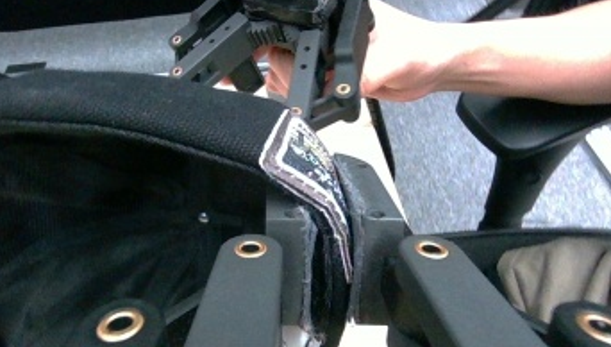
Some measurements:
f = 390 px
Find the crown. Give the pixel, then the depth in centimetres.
I can't find the crown in this picture.
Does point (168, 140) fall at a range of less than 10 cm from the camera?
yes
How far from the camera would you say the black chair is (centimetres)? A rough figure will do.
around 35 cm
